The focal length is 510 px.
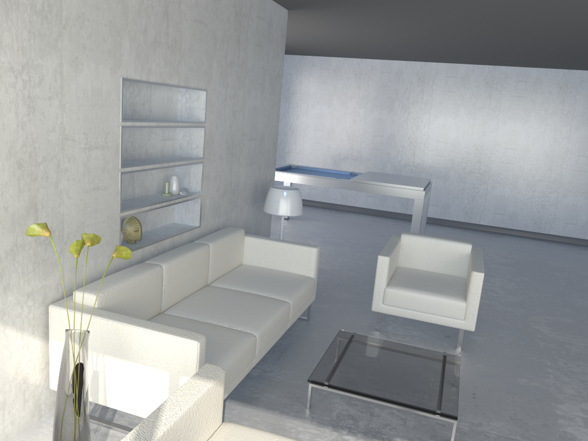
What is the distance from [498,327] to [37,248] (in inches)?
137

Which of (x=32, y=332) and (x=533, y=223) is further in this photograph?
(x=533, y=223)

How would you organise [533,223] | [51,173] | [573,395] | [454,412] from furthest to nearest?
[533,223] > [573,395] > [454,412] > [51,173]

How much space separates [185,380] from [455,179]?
21.8 feet

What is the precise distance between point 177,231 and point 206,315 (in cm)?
83

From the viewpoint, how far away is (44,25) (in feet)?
7.12

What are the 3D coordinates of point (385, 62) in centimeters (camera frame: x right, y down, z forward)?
(143, -248, 803)

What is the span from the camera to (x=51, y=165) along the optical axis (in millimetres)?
2326

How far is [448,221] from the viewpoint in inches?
320

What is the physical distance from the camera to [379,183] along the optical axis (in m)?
5.99

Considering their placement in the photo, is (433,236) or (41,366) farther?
(433,236)

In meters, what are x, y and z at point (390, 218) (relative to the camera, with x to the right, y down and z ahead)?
(1.60, -0.03, 8.40)

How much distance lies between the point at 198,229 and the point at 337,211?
511 centimetres

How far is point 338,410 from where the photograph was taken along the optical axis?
2.79 m

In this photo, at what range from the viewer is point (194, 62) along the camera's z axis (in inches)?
132

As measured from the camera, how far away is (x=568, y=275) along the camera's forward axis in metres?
5.92

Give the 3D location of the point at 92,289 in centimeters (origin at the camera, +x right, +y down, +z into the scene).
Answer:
(-98, 33, 246)

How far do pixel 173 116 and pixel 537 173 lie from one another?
236 inches

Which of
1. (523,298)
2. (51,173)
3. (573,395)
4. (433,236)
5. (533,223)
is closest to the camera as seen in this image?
(51,173)

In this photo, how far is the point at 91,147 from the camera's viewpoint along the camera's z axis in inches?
100

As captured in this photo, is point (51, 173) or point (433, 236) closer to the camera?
point (51, 173)

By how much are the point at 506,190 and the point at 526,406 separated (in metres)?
5.35

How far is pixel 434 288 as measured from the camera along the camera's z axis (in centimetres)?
379
